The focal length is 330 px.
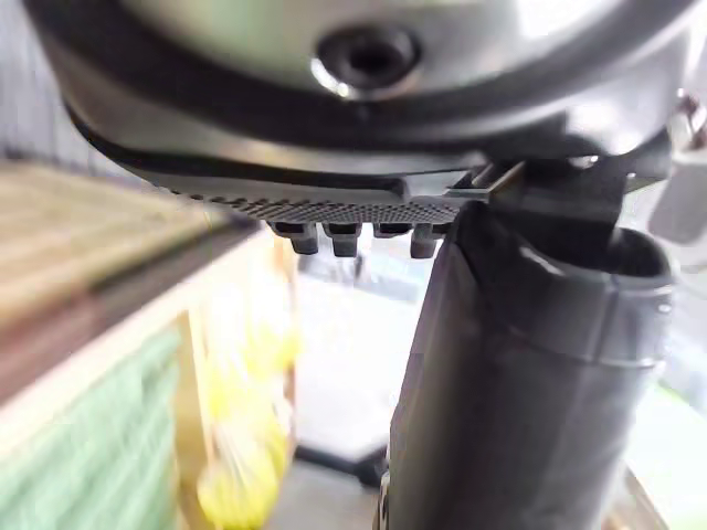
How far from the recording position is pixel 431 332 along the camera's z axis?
66mm

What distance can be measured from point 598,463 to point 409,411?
3.4cm

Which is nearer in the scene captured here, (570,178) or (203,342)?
(570,178)

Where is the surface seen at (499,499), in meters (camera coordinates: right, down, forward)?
(0.023, 0.038, 0.058)

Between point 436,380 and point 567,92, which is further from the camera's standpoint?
point 436,380

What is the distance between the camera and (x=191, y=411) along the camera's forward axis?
0.429m

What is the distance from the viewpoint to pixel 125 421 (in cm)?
31.7

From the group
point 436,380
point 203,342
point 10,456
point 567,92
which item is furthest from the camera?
point 203,342

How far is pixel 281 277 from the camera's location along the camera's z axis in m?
0.612

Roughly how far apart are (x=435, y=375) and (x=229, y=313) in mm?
464

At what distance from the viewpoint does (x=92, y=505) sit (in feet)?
0.940

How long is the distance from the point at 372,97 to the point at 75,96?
0.140 feet

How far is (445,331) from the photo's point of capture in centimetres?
6.1

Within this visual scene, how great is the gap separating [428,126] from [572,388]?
0.143 feet

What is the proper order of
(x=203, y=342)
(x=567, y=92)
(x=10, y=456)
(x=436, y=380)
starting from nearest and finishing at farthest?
(x=567, y=92)
(x=436, y=380)
(x=10, y=456)
(x=203, y=342)

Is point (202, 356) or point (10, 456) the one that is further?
point (202, 356)

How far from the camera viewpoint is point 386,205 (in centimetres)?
7.1

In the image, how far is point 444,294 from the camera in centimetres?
6.1

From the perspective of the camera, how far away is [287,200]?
67 millimetres

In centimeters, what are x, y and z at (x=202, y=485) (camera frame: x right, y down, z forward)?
(-24.0, 29.2, 47.6)

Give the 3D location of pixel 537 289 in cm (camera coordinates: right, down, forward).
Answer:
(2.5, 0.1, 4.8)
